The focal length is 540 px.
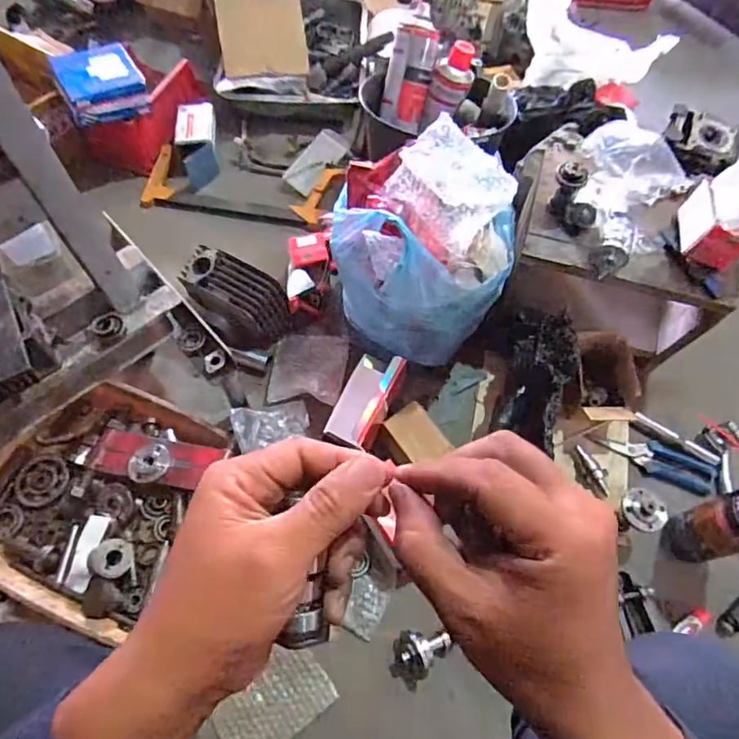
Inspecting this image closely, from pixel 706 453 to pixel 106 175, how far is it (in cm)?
115.0

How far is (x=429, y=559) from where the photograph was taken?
0.230m

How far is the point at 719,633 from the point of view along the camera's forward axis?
69.3cm

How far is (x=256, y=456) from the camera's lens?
0.854 feet

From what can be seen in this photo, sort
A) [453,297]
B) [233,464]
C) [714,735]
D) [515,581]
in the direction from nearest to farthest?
1. [515,581]
2. [233,464]
3. [714,735]
4. [453,297]

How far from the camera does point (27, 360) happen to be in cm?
55.3

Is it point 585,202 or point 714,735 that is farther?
point 585,202

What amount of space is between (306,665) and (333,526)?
51.3 cm

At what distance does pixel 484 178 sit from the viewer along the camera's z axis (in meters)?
0.616

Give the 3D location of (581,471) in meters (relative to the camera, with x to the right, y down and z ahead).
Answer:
(0.306, 0.146, 0.777)

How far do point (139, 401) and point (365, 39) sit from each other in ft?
3.106

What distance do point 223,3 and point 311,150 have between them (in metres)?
0.317

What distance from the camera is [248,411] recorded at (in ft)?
2.437

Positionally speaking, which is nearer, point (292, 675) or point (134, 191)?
point (292, 675)

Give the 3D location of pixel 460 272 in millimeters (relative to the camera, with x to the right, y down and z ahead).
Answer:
(110, -118, 653)

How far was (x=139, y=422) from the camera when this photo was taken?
2.554 ft

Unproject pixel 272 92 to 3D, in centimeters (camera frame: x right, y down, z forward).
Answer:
(-18.9, -54.1, 105.3)

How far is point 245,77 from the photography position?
1025 mm

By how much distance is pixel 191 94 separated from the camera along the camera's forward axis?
43.10 inches

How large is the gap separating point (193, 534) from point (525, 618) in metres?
0.143

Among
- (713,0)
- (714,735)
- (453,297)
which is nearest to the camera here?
(714,735)

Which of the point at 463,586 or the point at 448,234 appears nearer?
the point at 463,586
